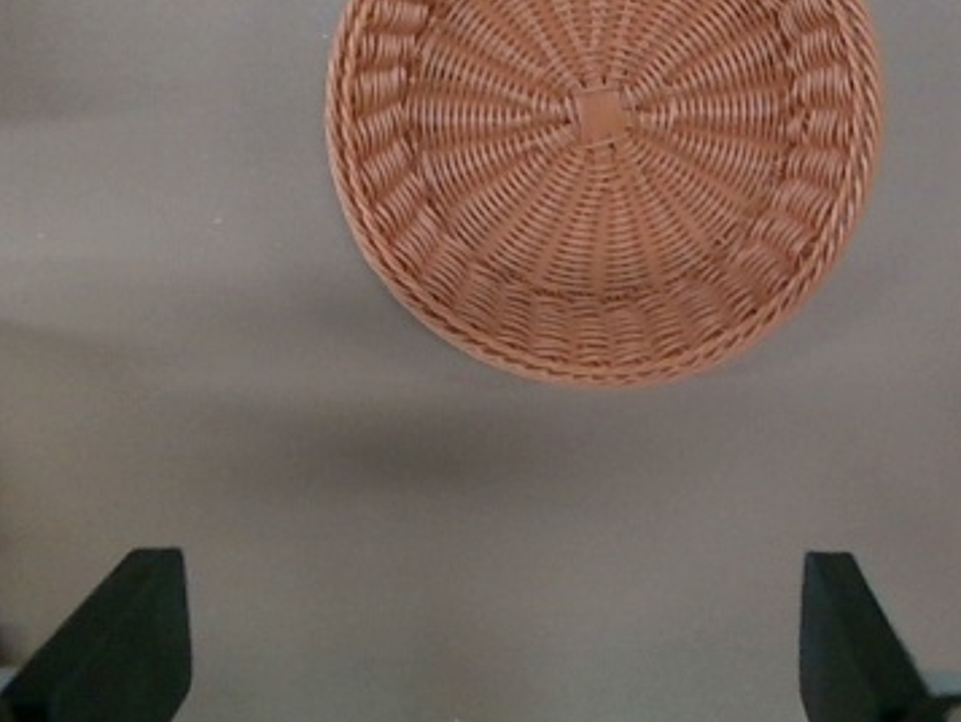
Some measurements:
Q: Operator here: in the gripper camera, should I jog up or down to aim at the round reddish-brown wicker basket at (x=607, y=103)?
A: up
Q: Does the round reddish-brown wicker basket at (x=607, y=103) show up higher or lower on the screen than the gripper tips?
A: higher
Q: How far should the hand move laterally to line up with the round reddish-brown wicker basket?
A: 2.9 cm to the right
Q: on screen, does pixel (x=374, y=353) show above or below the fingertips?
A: above
